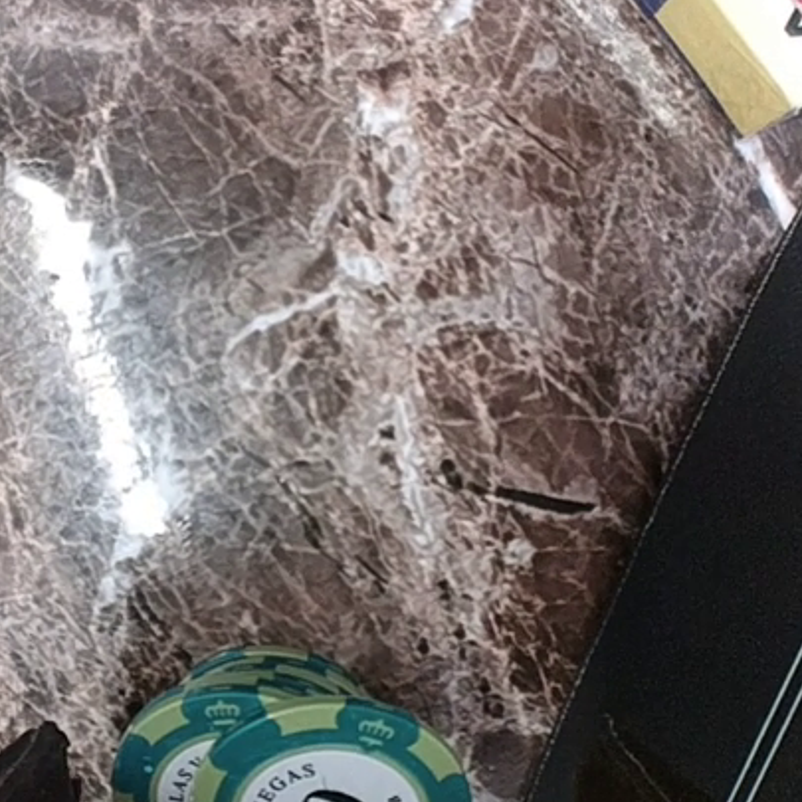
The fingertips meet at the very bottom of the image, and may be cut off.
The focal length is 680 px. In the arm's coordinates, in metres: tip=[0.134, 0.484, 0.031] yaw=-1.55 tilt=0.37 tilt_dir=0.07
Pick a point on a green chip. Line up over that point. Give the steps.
Green chip: at (333, 799)
Spot straight below the gripper: (325, 773)
Gap right in the image ≈ 0.001 m
Gap up in the image ≈ 0.004 m
Image right, in the arm's axes = (cos(yaw), sin(yaw)) = (cos(-1.55), sin(-1.55)) = (0.021, -1.000)
Image up, in the arm's axes = (-sin(yaw), cos(yaw)) = (1.000, 0.021)
Move = gap right × image right + gap up × image up = 0.001 × (0.021, -1.000) + 0.004 × (1.000, 0.021) = (0.004, -0.001) m
Goal = tip + move = (0.134, 0.484) + (0.004, -0.001) = (0.138, 0.483) m
Length of the move = √(0.004² + (-0.001)²) = 0.004 m
Already lined up (within 0.02 m)? 0.004 < 0.02, so yes
